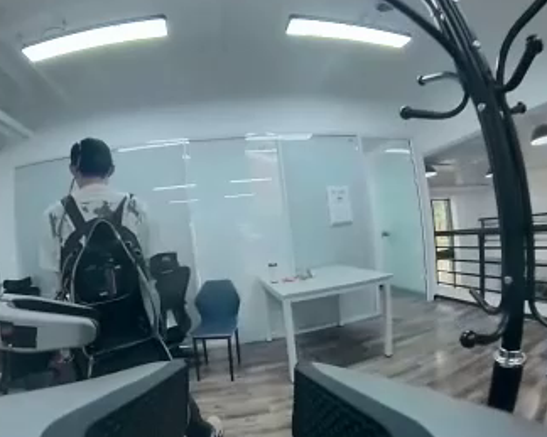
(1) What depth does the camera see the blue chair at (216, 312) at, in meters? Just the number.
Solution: 2.206
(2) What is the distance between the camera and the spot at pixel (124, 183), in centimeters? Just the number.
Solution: 246.3
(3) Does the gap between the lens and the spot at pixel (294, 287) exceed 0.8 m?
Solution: Yes.
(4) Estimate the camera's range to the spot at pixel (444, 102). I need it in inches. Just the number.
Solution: 111.5
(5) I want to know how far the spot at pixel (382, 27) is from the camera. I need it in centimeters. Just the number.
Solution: 188.1
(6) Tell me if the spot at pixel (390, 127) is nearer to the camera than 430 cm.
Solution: Yes.
